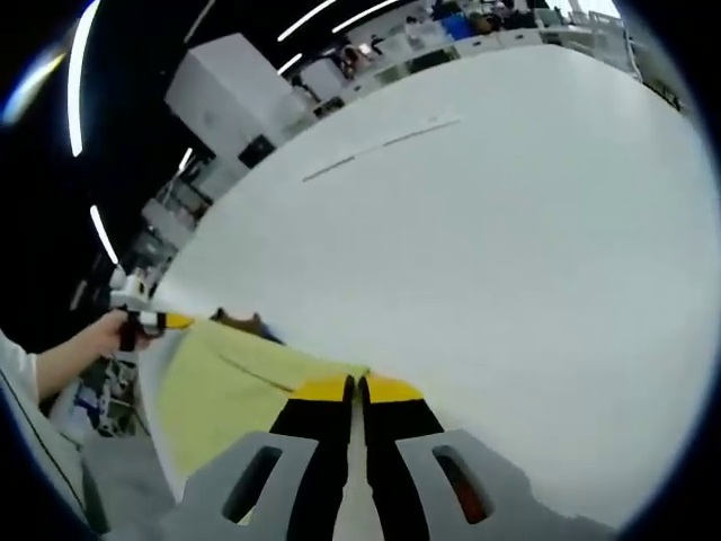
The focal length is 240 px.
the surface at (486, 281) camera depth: 120 millimetres
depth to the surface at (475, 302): 117 millimetres
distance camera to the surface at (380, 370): 126 millimetres
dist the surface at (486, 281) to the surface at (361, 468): 123 millimetres
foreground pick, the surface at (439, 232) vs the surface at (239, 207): the surface at (439, 232)
